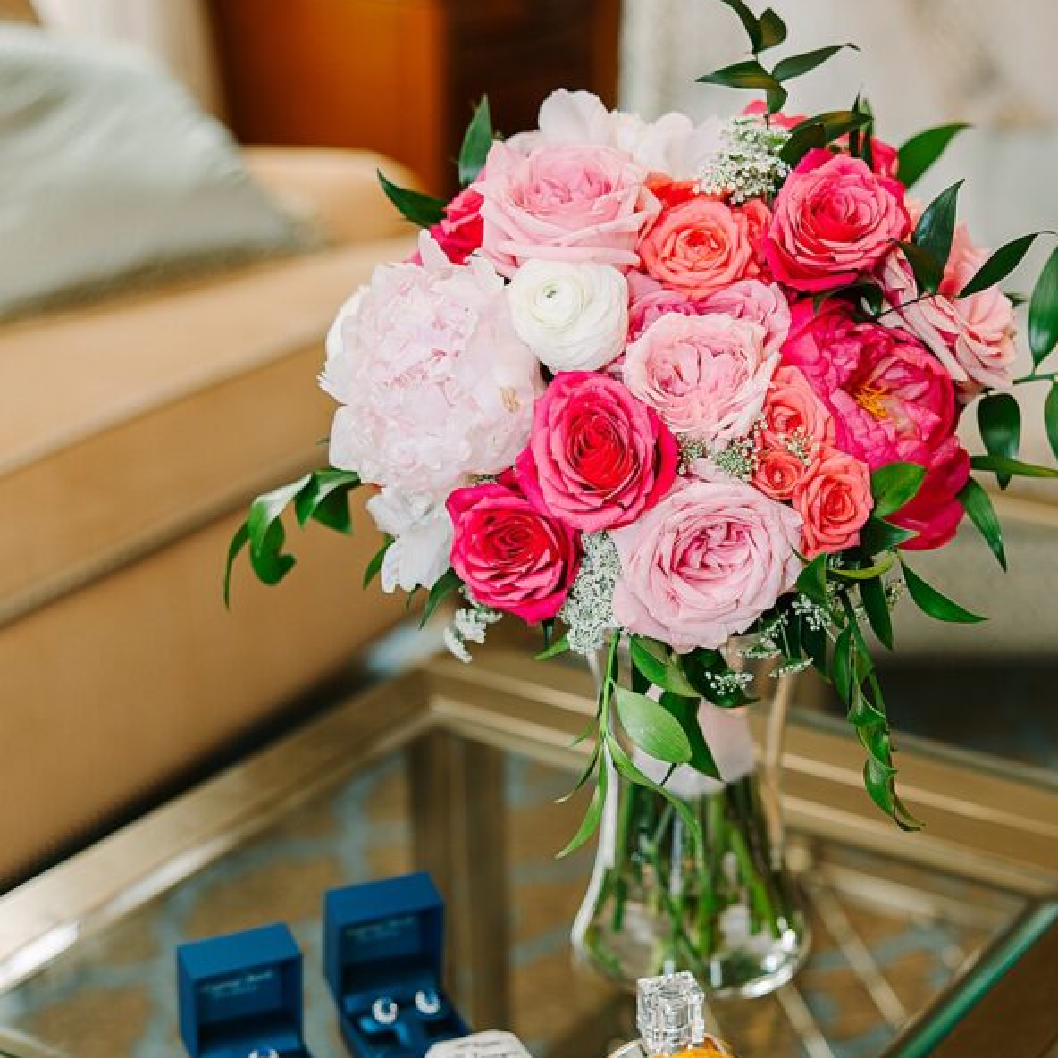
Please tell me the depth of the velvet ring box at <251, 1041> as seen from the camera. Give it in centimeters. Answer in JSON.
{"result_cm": 148.9}
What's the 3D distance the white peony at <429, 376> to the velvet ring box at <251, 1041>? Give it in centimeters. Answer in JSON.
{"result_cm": 32.8}
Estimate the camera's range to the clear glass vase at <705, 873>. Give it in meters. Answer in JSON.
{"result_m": 1.541}
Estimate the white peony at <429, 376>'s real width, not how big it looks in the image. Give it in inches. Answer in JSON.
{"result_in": 4.4}
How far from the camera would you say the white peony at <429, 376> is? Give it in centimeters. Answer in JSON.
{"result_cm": 137.7}
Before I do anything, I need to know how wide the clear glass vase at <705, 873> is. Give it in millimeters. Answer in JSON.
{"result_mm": 101}
